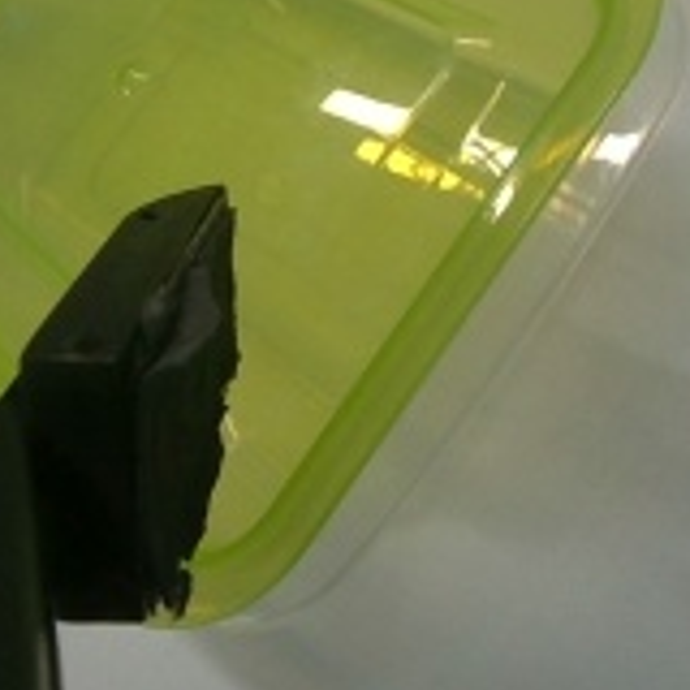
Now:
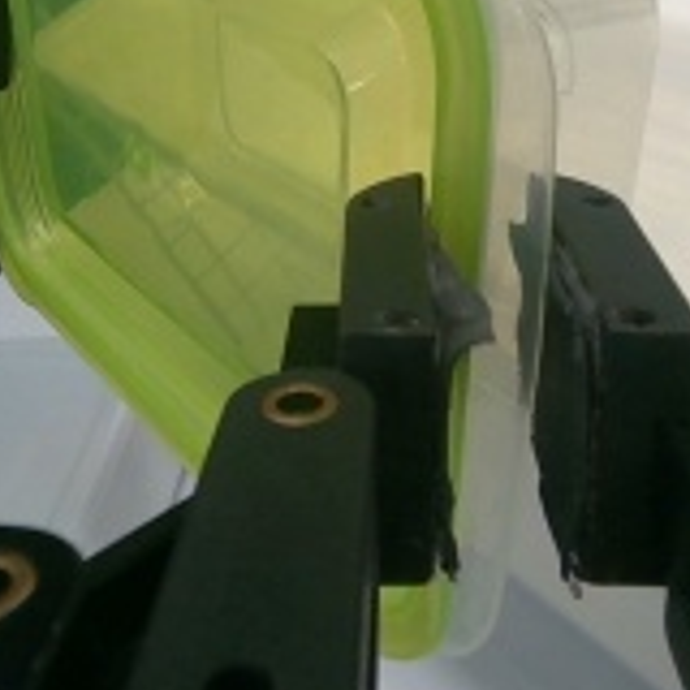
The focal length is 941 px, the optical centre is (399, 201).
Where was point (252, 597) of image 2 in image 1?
on the gripper
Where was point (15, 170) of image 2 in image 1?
moved
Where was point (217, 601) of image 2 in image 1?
on the gripper
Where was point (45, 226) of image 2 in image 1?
moved
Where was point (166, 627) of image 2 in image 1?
on the gripper
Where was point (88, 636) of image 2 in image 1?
on the gripper
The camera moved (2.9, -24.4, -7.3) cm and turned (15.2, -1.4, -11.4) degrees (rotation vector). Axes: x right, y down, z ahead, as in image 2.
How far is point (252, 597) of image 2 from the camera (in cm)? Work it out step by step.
Match in image 1: it moves with the camera, so can't triangulate
Estimated depth ≈ 5.0 cm
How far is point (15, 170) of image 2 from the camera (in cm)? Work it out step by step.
Match in image 1: it moved, so can't triangulate
Estimated depth ≈ 21.1 cm
